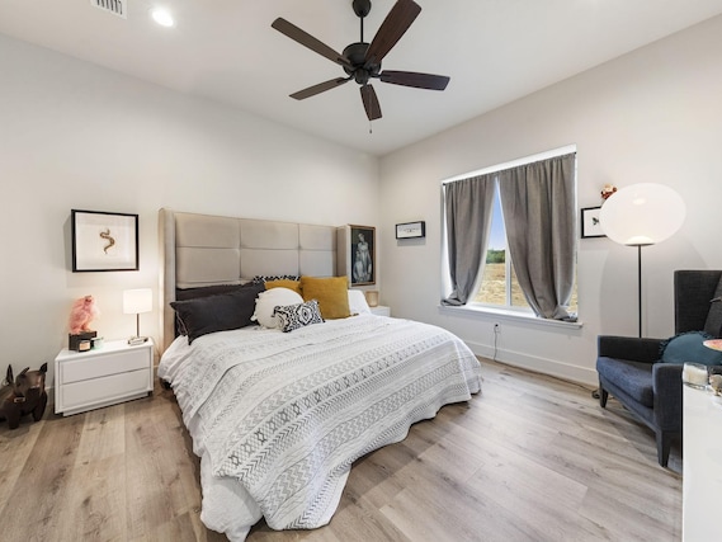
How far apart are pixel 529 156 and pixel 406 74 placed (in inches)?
73.6

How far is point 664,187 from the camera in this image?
6.97 feet

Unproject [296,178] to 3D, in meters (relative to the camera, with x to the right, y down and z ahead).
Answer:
(-0.84, -1.21, 3.90)

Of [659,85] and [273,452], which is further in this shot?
[659,85]

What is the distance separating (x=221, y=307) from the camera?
2.63 m

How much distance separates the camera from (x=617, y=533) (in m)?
1.31

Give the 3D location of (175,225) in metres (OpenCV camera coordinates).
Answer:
(-1.79, -0.44, 2.91)

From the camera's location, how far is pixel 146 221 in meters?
2.89

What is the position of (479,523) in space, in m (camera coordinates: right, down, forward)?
(0.55, 1.18, 1.39)

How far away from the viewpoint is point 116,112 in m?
2.75

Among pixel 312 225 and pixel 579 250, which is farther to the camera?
pixel 312 225

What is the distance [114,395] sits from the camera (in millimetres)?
2468

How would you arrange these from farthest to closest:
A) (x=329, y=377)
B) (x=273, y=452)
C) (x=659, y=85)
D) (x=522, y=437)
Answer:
(x=659, y=85) > (x=522, y=437) > (x=329, y=377) > (x=273, y=452)

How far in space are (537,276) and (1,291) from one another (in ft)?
15.5

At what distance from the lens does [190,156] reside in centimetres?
313

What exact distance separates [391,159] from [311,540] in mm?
4512

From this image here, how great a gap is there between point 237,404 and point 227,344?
2.33 ft

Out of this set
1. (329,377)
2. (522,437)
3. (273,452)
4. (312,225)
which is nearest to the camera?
(273,452)

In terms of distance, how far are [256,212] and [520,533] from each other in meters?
3.52

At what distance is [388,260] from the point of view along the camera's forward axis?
4.75 metres

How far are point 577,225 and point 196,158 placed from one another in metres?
3.94

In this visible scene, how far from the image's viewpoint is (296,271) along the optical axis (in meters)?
3.72

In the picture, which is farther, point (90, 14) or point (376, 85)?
point (376, 85)
